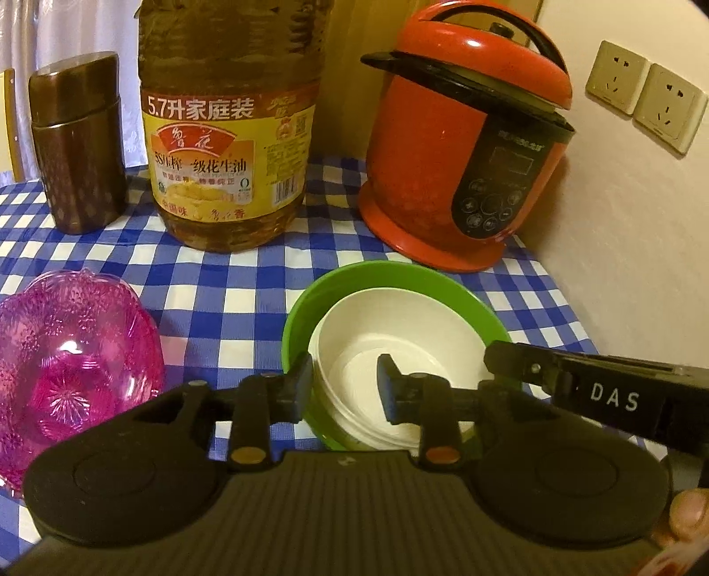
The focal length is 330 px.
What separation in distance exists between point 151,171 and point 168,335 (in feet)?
0.504

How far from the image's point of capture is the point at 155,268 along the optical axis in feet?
0.929

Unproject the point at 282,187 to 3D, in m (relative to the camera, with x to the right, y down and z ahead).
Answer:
(-0.058, -0.086, 0.292)

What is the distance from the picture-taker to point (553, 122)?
234mm

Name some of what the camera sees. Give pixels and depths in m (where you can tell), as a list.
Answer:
- large oil bottle [226, 133]: 0.222 m
- pink glass bowl [67, 368]
- red pressure cooker [461, 151]: 0.257 m
- blue checked tablecloth [213, 284]: 0.285 m
- white bowl [399, 350]
- green bowl [350, 279]: 0.215 m

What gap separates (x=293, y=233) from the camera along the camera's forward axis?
354 mm

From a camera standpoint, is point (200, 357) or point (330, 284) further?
point (200, 357)

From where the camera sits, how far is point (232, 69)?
0.191 meters

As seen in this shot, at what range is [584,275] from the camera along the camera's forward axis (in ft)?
1.150

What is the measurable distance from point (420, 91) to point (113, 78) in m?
0.307

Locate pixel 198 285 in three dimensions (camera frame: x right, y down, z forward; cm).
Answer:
(-13.5, 0.5, 28.1)

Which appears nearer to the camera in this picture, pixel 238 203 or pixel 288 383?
pixel 288 383

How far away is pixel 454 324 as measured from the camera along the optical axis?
212mm

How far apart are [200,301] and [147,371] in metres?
0.103

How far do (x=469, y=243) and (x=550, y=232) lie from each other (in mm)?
181

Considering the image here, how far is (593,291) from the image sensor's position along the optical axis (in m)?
0.336

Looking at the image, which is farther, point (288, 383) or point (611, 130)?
point (611, 130)

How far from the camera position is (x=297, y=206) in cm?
34.7
